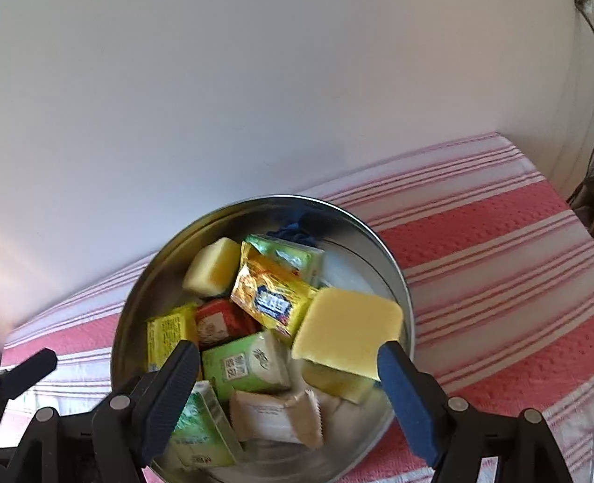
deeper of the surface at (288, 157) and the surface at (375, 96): the surface at (288, 157)
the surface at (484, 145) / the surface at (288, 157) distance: 28.8 centimetres
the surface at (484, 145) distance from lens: 34.2 centimetres
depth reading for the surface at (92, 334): 34.6 centimetres
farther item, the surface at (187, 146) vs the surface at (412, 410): the surface at (187, 146)
